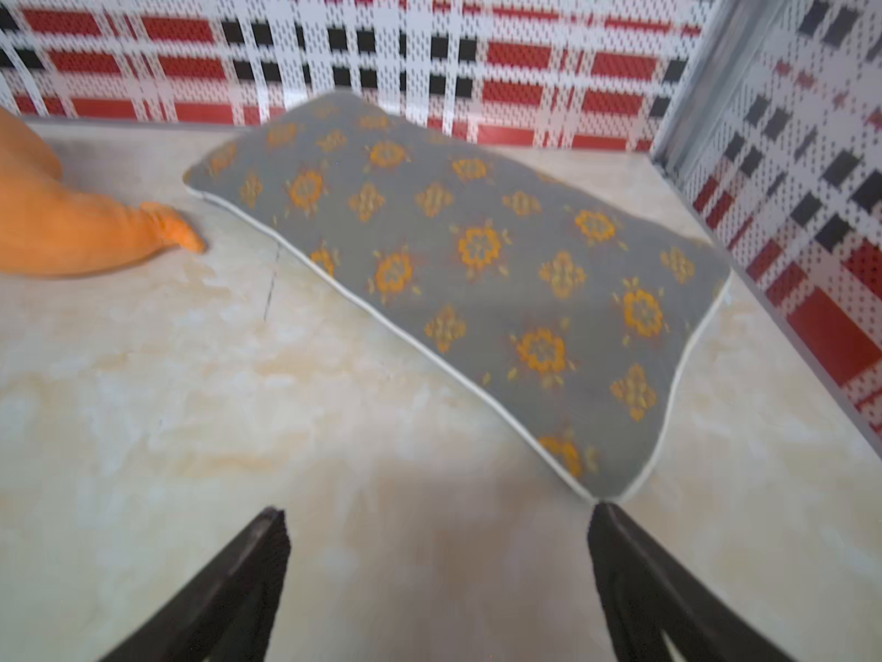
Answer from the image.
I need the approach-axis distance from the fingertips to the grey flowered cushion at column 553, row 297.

About 11.1 centimeters along the axis.

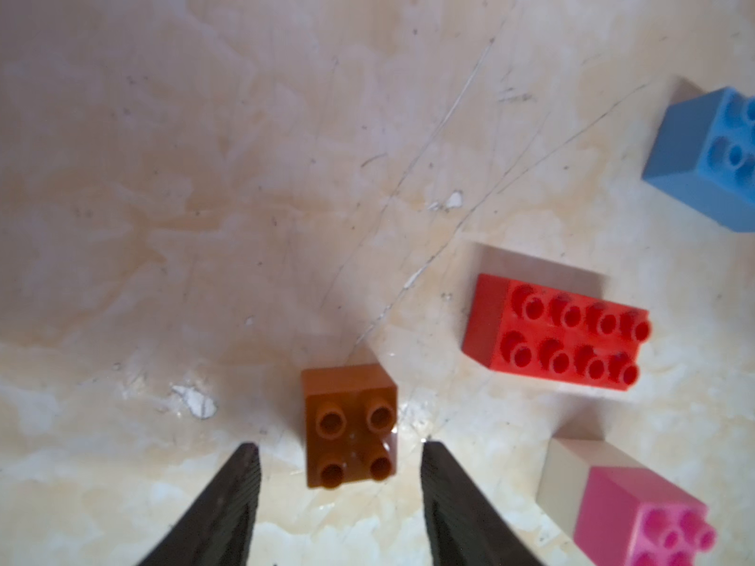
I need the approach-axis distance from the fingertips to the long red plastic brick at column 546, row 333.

About 3.3 centimeters along the axis.

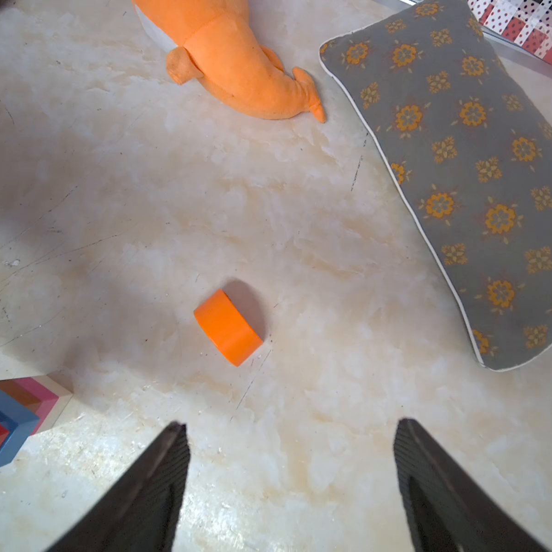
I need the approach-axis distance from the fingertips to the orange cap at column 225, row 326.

About 15.2 centimeters along the axis.

